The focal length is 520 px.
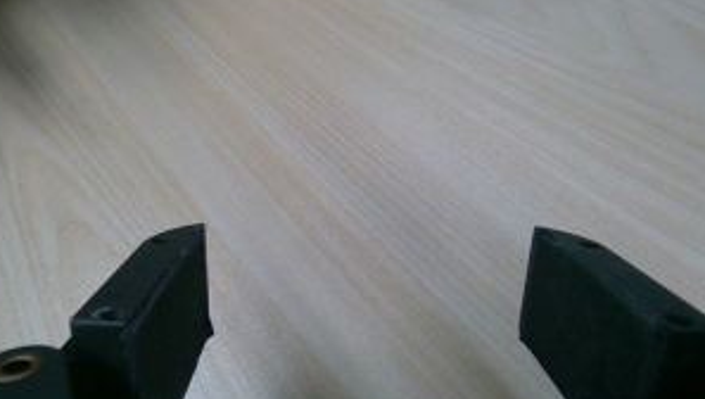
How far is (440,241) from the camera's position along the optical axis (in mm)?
138

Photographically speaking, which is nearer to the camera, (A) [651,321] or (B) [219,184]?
(A) [651,321]

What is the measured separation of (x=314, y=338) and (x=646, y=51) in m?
0.132

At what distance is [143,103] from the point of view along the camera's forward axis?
0.185 m

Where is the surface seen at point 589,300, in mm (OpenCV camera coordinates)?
(35, 15, 79)

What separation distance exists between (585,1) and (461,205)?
91 mm

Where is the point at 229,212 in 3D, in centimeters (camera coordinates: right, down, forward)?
(-3.7, 0.4, 15.2)

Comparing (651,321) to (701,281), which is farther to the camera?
(701,281)

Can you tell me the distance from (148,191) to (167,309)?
0.096 metres

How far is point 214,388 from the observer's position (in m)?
0.123

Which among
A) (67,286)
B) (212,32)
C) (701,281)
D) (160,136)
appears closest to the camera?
(701,281)

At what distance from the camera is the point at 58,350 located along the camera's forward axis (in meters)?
0.063

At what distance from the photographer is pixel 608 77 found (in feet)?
0.527

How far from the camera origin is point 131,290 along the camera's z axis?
0.234 ft

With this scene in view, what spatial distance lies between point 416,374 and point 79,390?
7.7cm

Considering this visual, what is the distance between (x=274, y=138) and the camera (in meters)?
0.166

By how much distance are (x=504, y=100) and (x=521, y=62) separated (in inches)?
0.67

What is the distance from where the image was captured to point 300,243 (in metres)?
0.143

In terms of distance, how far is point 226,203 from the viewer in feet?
0.506

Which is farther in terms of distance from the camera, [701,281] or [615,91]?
[615,91]

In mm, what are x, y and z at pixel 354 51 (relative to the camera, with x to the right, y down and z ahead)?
(0, -52, 184)

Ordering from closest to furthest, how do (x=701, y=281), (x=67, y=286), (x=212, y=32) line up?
(x=701, y=281) < (x=67, y=286) < (x=212, y=32)

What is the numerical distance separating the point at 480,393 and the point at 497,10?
130 mm
